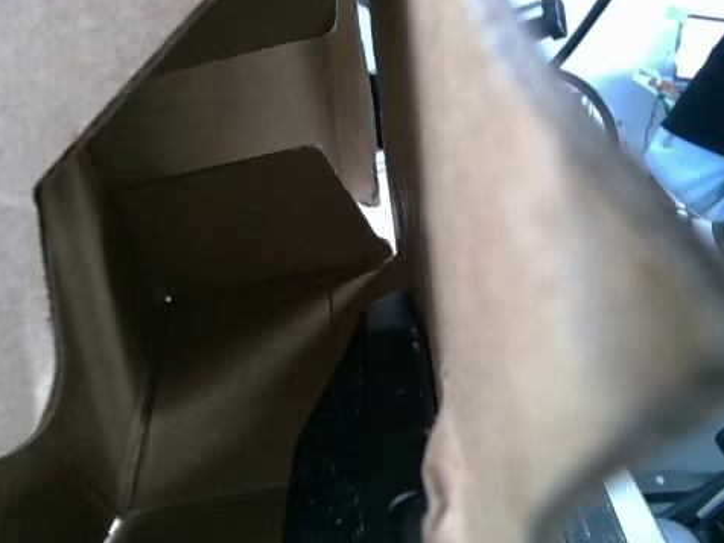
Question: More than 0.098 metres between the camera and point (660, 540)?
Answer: No

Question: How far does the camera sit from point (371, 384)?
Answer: Approximately 0.070 metres

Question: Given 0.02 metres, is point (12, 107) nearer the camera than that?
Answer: No

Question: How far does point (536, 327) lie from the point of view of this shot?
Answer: Approximately 0.049 metres

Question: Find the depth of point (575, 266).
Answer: Approximately 0.047 metres

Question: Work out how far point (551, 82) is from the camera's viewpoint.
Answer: Approximately 0.052 metres

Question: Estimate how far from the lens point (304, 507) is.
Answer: Approximately 0.061 metres

